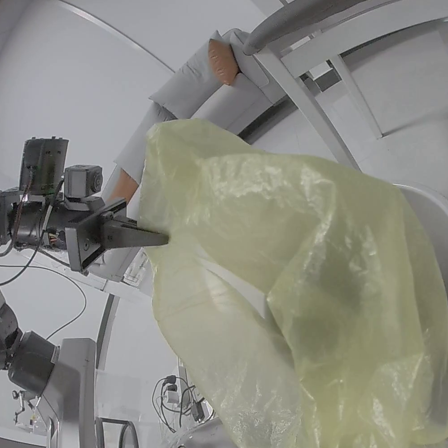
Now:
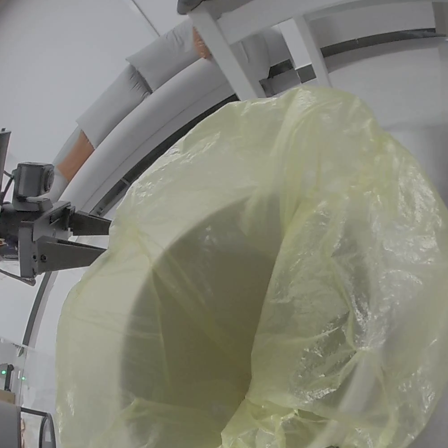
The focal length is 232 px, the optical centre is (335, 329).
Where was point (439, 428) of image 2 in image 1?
out of view
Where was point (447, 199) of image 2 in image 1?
out of view
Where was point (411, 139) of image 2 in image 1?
[440, 129]
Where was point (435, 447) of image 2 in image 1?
out of view
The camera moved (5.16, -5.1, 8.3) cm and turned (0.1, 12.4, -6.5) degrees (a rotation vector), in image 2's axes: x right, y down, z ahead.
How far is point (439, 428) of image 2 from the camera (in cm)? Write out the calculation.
Match in image 1: out of view, so can't triangulate
Estimated depth ≈ 27.9 cm
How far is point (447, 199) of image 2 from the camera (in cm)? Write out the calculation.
Match in image 1: out of view, so can't triangulate
Estimated depth ≈ 39.2 cm
